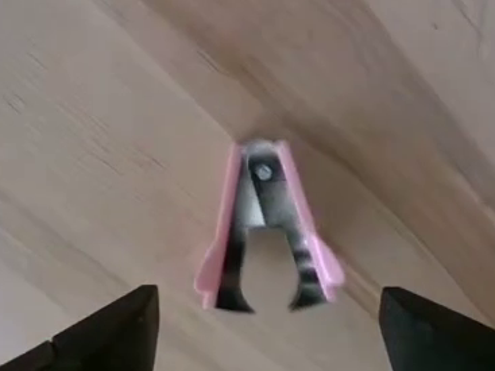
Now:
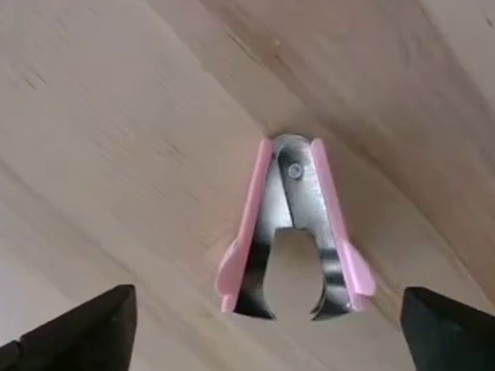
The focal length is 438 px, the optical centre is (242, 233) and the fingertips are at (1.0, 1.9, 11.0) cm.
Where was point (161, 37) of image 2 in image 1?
[133, 56]
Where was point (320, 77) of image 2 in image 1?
[282, 83]
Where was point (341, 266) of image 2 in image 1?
[313, 260]
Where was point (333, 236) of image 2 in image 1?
[304, 232]
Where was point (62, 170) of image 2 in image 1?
[47, 185]
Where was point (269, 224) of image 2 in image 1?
[243, 224]
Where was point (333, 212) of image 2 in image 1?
[302, 209]
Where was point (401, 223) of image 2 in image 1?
[367, 214]
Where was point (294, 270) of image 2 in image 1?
[269, 266]
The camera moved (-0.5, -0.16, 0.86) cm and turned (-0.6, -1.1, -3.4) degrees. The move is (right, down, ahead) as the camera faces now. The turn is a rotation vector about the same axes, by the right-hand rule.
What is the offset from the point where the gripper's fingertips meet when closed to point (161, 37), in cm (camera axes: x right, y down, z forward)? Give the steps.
Same point in image 1: (133, 56)
Lens distortion: small
Corrected for the turn = (133, 56) rotated by (0.6, 1.1, 3.4) degrees = (152, 46)
Parallax in x = 152 - 161 = -9 px, too small to triangulate
Depth by eye: about 12.4 cm
Right of the camera = (x - centre x) * depth / focal length = (161 - 242) * 12.4 / 438 = -2.3 cm
Down from the camera = (y - centre y) * depth / focal length = (37 - 233) * 12.4 / 438 = -5.5 cm
Offset = (right, down, depth) - fingertips = (-2.3, -5.5, 12.4) - (1.0, 1.9, 11.0) = (-3.3, -7.4, 1.4) cm
If I closed now, would that point be between the fingertips? no
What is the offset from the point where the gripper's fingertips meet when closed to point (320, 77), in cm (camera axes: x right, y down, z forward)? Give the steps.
Same point in image 1: (282, 83)
Lens distortion: small
Corrected for the turn = (282, 83) rotated by (0.6, 1.1, 3.4) degrees = (300, 80)
Parallax in x = 300 - 320 = -20 px
Pixels from centre = 300 - 242 = 58 px
Depth = (focal length * move right - pixels from centre * move ahead) / parallax = (438 * (-0.5) - 58 * 0.86) / (-20) = (-219 - 49.88) / (-20) = -268.88 / (-20) = 13.4 cm
Right of the camera = (x - centre x) * depth / focal length = (320 - 242) * 13.4 / 438 = 2.4 cm
Down from the camera = (y - centre y) * depth / focal length = (77 - 233) * 13.4 / 438 = -4.8 cm
Offset = (right, down, depth) - fingertips = (2.4, -4.8, 13.4) - (1.0, 1.9, 11.0) = (1.4, -6.7, 2.4) cm
If I closed now, would that point be between the fingertips? no
